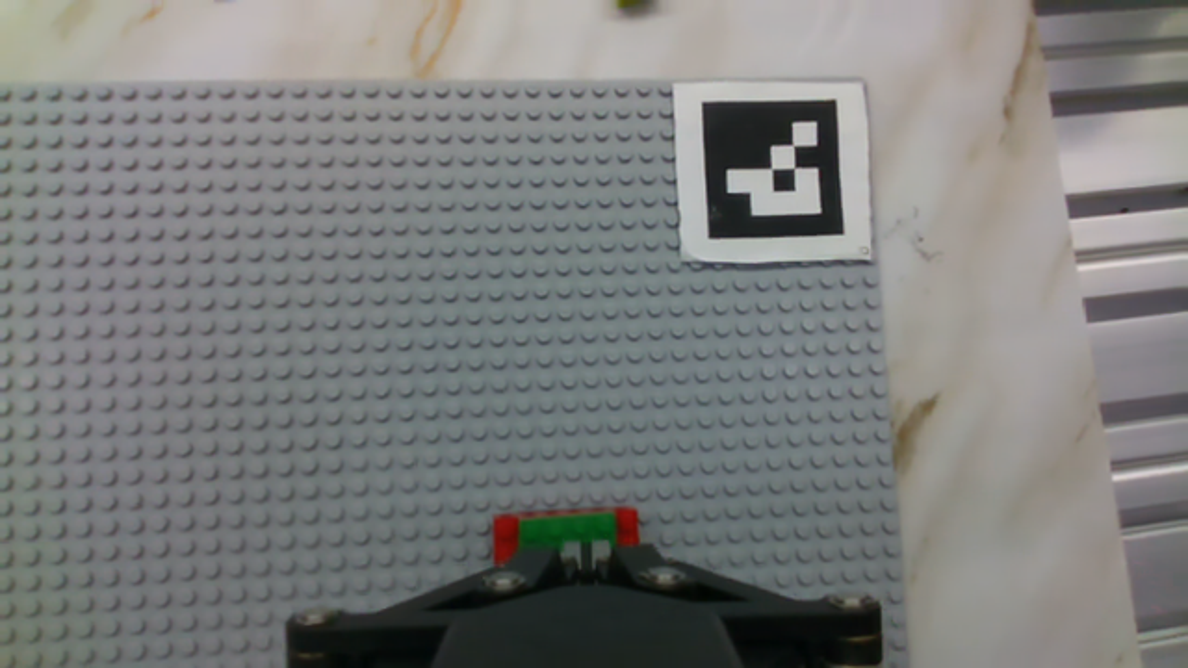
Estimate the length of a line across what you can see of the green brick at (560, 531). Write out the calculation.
Physical size ≈ 3.1 cm
Opposite edges: (519, 535), (616, 527)
Size in pixels = √((616 − 519)² + (535 − 527)²) = 97 px
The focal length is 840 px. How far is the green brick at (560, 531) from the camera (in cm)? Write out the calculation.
Depth = focal length × physical size ÷ size in pixels = 840 × 3.1 ÷ 97 = 26.8 cm
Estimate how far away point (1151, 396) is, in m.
0.318
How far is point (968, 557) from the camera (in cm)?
30.4
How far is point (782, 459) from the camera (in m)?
0.298
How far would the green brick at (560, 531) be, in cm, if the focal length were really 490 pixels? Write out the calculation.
Depth = focal length × physical size ÷ size in pixels = 490 × 3.1 ÷ 97 = 15.7 cm
